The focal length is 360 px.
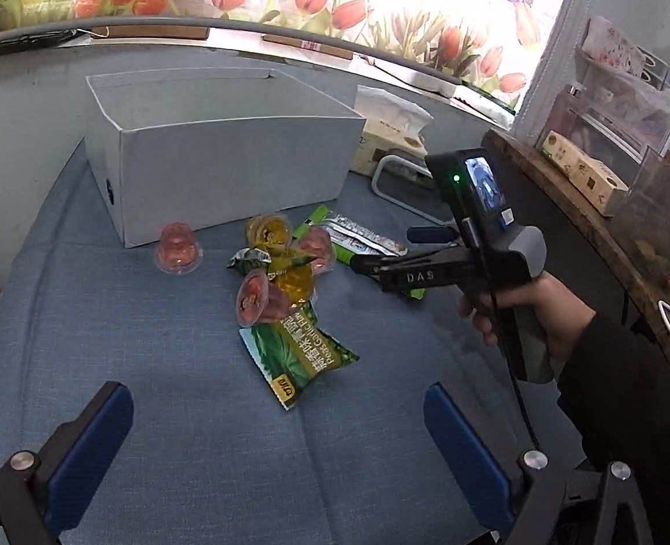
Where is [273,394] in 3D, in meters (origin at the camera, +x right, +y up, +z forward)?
(-0.043, -0.088, 0.243)

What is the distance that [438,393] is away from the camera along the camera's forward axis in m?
0.10

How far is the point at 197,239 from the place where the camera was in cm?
33.2

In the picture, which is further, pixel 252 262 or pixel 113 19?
pixel 113 19

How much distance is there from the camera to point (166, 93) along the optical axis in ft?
1.28

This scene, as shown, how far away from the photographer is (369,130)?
0.51 m

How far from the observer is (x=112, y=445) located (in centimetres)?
7.9

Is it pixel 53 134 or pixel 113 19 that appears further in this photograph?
pixel 53 134

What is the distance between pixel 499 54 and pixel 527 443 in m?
0.81

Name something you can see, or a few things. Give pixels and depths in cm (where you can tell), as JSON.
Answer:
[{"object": "open grey box", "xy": [230, 154], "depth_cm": 30.2}, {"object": "blue table", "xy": [172, 488], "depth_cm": 16.8}, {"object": "green pea packet", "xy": [302, 359], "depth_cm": 25.1}, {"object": "cluttered wooden shelf", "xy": [633, 206]}]

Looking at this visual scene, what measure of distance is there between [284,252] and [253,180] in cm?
10.5

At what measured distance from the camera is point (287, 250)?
29.0cm

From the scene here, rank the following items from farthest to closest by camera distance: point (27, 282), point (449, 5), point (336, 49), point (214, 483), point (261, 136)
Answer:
point (336, 49), point (449, 5), point (261, 136), point (27, 282), point (214, 483)

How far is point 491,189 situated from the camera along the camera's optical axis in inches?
10.80

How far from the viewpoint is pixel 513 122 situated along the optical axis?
0.79 m

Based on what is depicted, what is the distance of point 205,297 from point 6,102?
616 mm

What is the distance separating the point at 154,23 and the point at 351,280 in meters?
0.50

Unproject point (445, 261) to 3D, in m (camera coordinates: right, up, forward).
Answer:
(0.088, 0.009, 0.271)
